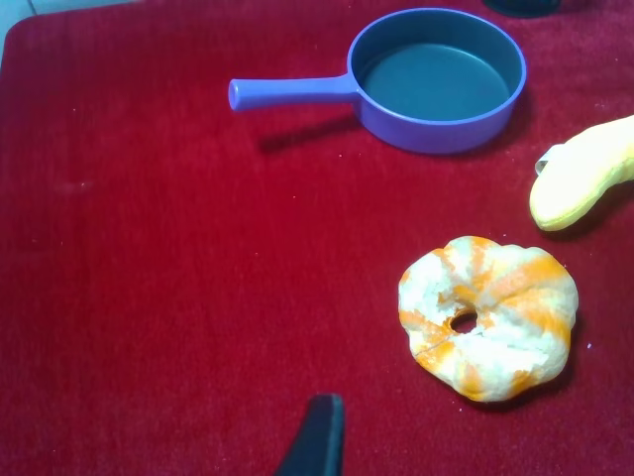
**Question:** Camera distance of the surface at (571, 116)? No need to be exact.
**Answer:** Approximately 50 centimeters.

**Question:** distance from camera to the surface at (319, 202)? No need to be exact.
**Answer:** About 45 centimeters.

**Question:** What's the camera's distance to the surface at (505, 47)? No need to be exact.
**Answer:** The depth is 50 centimeters.

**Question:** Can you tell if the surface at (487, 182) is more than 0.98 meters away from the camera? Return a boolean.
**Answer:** false

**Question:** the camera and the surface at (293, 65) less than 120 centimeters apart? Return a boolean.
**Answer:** true

